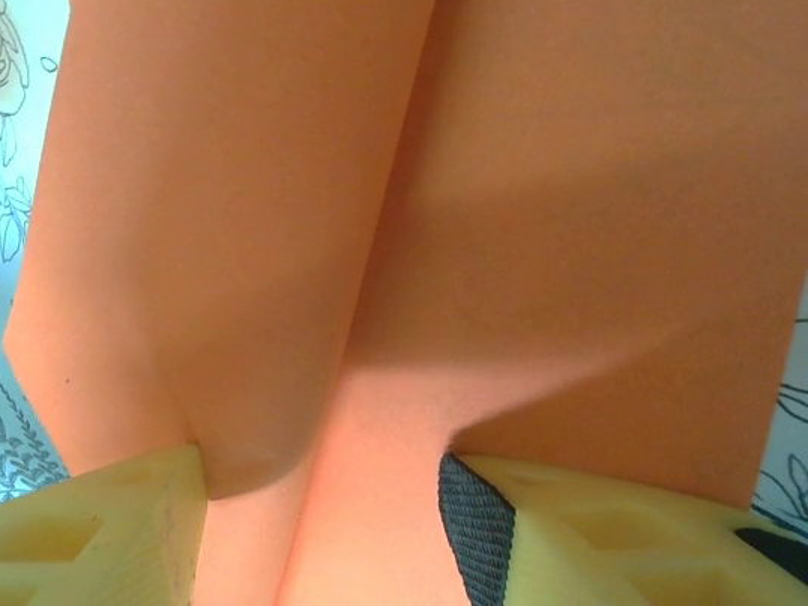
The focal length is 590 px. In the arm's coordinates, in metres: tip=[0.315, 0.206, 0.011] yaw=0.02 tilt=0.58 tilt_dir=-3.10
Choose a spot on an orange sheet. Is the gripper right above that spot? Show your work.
Orange sheet: pixel (575, 298)
Going straight down, the gripper lands at: (354, 449)
Offset right in the picture ≈ 0.029 m
Offset up in the picture ≈ 0.037 m
Picture right, in the arm's axes = (cos(yaw), sin(yaw)) = (cos(0.02), sin(0.02)) = (1.000, 0.020)
Picture up, in the arm's axes = (-sin(yaw), cos(yaw)) = (-0.020, 1.000)
Move = offset right · picture right + offset up · picture up = 0.029 · (1.000, 0.020) + 0.037 · (-0.020, 1.000) = (0.028, 0.038) m
New position = tip + move = (0.315, 0.206) + (0.028, 0.038) = (0.343, 0.244) m
Length of the move = √(0.028² + 0.038²) = 0.047 m
Lined up (within 0.02 m)? 0.047 ≥ 0.02, so no
